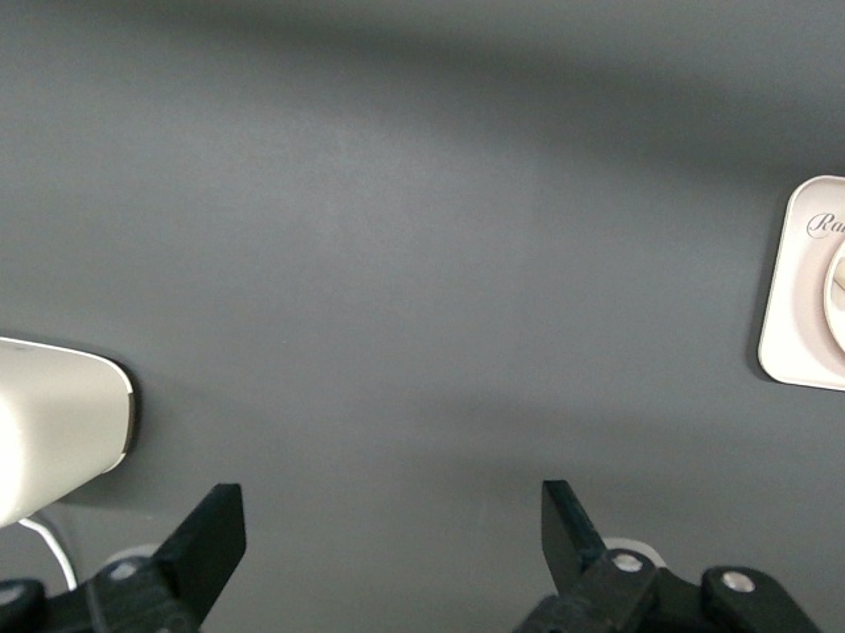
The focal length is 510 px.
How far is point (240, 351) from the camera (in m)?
0.567
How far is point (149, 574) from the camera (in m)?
0.106
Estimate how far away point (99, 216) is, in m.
0.555
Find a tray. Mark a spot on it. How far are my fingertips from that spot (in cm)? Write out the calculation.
Where the fingertips would meet: pixel (394, 515), depth ≈ 16.4 cm
Tray: pixel (806, 284), depth ≈ 54.2 cm
Forward = object depth − fingertip depth = 54.2 − 16.4 = 37.8 cm
Right of the fingertips ≈ 41.6 cm
Down from the fingertips ≈ -10.3 cm
Straight-line distance = √(forward² + right² + down²) = √(37.8² + 41.6² + (-10.3)²) = 57.1 cm
